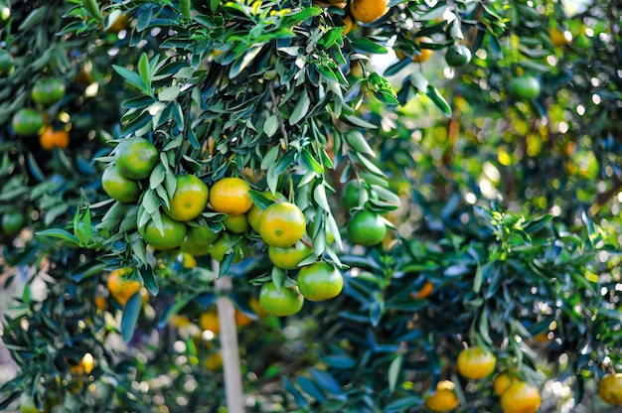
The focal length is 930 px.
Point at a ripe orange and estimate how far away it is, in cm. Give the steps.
Location: (282, 224)
Edge pixels: (259, 232), (304, 216)
Span in pixels = sqrt((304 - 259)^2 + (232 - 216)^2) = 48 px
True span: about 6.2 cm
Distance = focal length * true span / span in pixels = 930 * 6.2 / 48 = 120.1 cm
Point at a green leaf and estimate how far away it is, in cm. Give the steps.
Location: (58, 234)
Edge pixels: (35, 232), (77, 238)
Span in pixels = sqrt((77 - 35)^2 + (238 - 232)^2) = 42 px
True span: about 5.8 cm
Distance = focal length * true span / span in pixels = 930 * 5.8 / 42 = 128.4 cm
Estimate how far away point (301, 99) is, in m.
1.28
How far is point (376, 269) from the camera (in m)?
1.67
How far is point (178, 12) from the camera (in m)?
1.28
